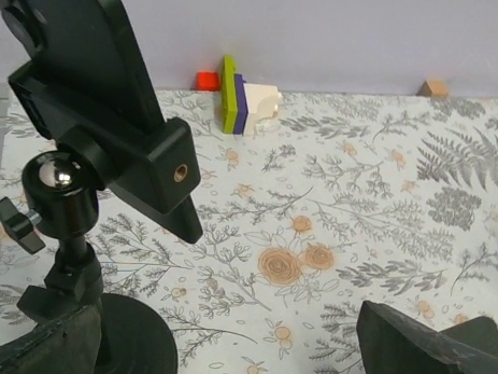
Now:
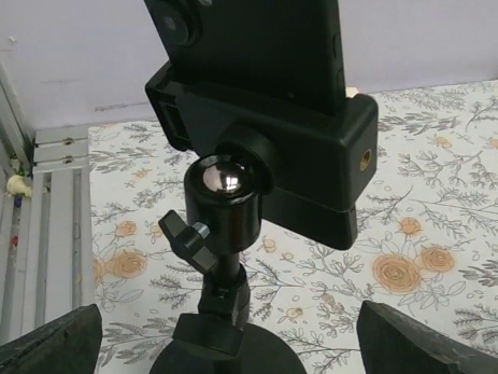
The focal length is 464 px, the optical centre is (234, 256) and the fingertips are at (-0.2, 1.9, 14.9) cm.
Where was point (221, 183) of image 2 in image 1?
[54, 178]
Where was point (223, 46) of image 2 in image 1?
[64, 59]
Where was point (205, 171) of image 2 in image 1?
[42, 166]
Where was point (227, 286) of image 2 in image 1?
[74, 265]
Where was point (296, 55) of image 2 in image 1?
[114, 81]
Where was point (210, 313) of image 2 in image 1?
[54, 288]
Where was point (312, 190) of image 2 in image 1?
[139, 193]
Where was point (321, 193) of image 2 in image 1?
[147, 196]
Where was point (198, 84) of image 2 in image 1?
[52, 86]
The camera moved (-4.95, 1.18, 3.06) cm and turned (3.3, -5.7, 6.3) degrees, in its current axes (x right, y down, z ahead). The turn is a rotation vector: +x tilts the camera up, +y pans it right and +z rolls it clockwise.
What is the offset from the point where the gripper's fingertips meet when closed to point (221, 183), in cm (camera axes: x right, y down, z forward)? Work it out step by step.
In image 1: (54, 178)
Lens distortion: small
Without the rotation = (54, 178) rotated by (-3.3, 5.7, -6.3) degrees = (101, 224)
Parallax in x = 101 - 221 = -120 px
Pixels from centre = 101 - 234 = -133 px
Depth = (focal length × move right - pixels from centre × move ahead) / parallax = (464 × (-4.95) - (-133) × 3.06) / (-120) = (-2296.8 - (-406.98)) / (-120) = -1889.82 / (-120) = 15.7 cm
Right of the camera = (x - centre x) × depth / focal length = (221 - 234) × 15.7 / 464 = -0.4 cm
Down from the camera = (y - centre y) × depth / focal length = (183 - 256) × 15.7 / 464 = -2.5 cm
Offset = (right, down, depth) - fingertips = (-0.4, -2.5, 15.7) - (-0.2, 1.9, 14.9) = (-0.2, -4.4, 0.8) cm
Between the fingers? no
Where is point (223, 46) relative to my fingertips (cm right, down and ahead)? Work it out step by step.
In image 1: (64, 59)
Lens distortion: small
Without the rotation = (64, 59) rotated by (-3.3, 5.7, -6.3) degrees = (100, 112)
Parallax in x = 100 - 223 = -123 px
Pixels from centre = 100 - 234 = -134 px
Depth = (focal length × move right - pixels from centre × move ahead) / parallax = (464 × (-4.95) - (-134) × 3.06) / (-123) = (-2296.8 - (-410.04)) / (-123) = -1886.76 / (-123) = 15.3 cm
Right of the camera = (x - centre x) × depth / focal length = (223 - 234) × 15.3 / 464 = -0.4 cm
Down from the camera = (y - centre y) × depth / focal length = (46 - 256) × 15.3 / 464 = -6.9 cm
Offset = (right, down, depth) - fingertips = (-0.4, -6.9, 15.3) - (-0.2, 1.9, 14.9) = (-0.2, -8.8, 0.4) cm
Between the fingers? no
